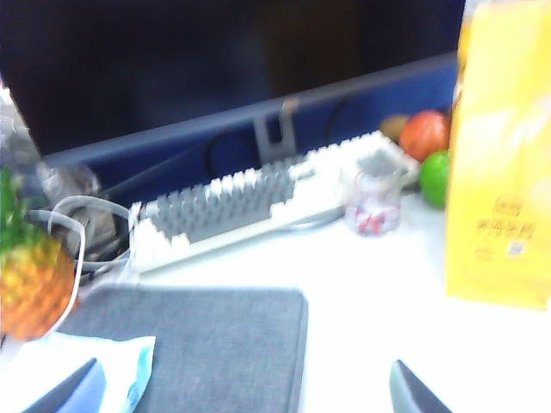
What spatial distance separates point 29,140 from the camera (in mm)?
467

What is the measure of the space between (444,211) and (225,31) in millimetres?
372

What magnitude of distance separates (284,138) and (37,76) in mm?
351

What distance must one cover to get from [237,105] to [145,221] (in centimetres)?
21.6

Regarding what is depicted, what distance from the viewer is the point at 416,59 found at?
55.5 centimetres

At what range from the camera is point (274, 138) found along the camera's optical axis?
0.644 metres

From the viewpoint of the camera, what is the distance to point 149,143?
483 mm

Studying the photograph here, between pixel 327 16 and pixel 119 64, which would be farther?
pixel 327 16

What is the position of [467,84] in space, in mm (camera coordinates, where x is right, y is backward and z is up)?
(138, -295, 92)

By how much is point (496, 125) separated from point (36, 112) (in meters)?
0.452

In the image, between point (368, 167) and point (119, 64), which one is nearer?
point (119, 64)

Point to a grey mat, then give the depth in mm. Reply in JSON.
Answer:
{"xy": [199, 344], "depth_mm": 383}

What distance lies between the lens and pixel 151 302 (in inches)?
17.58

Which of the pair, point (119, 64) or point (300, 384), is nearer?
point (300, 384)

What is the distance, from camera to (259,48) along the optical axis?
476 mm

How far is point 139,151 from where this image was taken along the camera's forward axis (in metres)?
0.592

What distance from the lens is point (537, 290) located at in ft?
1.214

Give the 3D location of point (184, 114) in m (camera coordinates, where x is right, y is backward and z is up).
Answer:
(-0.120, -0.480, 0.114)

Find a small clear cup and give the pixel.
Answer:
[373,202]
